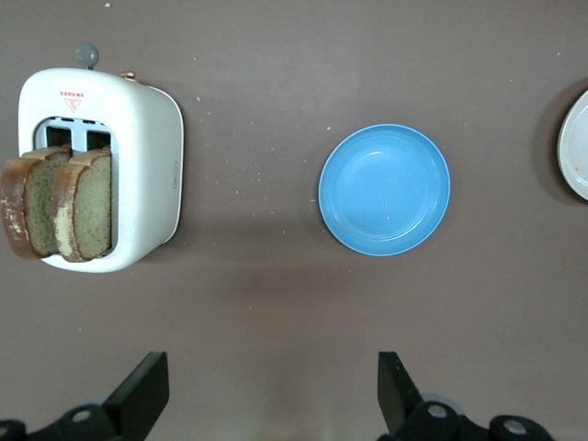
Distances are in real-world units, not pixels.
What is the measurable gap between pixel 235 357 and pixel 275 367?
0.071m

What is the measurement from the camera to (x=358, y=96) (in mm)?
522

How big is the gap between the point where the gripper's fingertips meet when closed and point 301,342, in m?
0.465

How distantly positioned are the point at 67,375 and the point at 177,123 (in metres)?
0.478

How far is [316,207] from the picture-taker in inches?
21.91

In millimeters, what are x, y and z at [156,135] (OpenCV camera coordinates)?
(-166, -105, 419)

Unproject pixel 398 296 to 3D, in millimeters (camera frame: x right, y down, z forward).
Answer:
(169, 120, 594)

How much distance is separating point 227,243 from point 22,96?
0.312 m

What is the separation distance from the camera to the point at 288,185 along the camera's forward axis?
1.798 ft

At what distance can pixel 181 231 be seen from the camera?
55.9cm

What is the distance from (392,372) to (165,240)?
451 millimetres

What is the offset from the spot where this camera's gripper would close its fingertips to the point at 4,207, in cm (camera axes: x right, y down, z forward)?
(-24.9, -7.8, 14.8)

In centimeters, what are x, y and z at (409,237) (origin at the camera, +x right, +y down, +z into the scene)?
(17.6, 2.0, 55.7)

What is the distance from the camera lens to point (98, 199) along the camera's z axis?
14.06 inches

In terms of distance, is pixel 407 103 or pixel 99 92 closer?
pixel 99 92

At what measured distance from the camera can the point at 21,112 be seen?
0.365m

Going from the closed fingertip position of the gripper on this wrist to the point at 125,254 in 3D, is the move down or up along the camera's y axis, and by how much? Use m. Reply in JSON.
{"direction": "up", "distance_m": 0.028}

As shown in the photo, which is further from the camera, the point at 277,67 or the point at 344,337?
the point at 344,337

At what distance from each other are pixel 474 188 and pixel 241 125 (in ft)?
1.228

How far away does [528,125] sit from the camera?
1.764 ft

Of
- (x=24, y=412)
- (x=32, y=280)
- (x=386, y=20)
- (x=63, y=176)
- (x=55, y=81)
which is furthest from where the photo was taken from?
(x=24, y=412)

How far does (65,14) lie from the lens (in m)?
0.487

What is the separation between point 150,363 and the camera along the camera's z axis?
0.137 metres

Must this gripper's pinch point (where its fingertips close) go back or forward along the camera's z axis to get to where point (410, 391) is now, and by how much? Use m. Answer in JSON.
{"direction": "back", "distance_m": 0.048}

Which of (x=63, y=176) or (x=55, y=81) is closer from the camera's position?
(x=63, y=176)

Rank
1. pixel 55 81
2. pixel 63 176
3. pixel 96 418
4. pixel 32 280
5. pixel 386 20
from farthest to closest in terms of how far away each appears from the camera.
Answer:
pixel 32 280 → pixel 386 20 → pixel 55 81 → pixel 63 176 → pixel 96 418

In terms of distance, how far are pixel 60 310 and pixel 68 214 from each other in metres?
0.360
